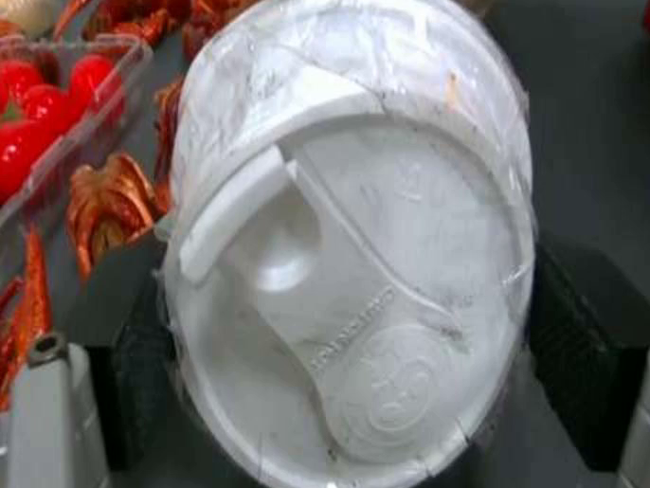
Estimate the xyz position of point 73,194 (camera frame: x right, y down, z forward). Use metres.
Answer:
(-0.096, -0.014, 0.171)

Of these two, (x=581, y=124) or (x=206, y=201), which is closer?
(x=206, y=201)

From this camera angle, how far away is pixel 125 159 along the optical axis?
178 millimetres

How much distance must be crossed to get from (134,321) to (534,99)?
0.234 m

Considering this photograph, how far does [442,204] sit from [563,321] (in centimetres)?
3.5

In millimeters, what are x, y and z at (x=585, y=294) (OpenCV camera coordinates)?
(56, 8, 101)

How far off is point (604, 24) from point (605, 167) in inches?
5.69

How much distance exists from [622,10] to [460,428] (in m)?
0.320

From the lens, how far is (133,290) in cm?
10.0

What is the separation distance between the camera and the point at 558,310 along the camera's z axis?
0.348 feet

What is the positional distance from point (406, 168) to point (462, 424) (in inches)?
2.05

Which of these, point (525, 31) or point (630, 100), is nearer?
point (630, 100)

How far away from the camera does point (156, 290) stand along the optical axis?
0.352 feet

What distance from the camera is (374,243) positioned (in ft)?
0.321

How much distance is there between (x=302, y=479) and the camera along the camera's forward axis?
116 mm

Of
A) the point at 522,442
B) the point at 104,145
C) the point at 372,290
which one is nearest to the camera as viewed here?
the point at 372,290

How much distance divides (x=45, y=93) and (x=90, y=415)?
18.0 cm

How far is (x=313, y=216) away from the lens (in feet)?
0.311

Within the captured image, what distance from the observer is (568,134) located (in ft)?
0.761

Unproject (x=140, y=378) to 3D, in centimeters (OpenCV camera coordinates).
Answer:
(-4.0, 2.2, 9.9)

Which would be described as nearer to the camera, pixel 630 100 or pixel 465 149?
pixel 465 149

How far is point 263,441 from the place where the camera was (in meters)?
0.115

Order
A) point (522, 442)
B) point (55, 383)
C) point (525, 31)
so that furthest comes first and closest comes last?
point (525, 31) → point (522, 442) → point (55, 383)
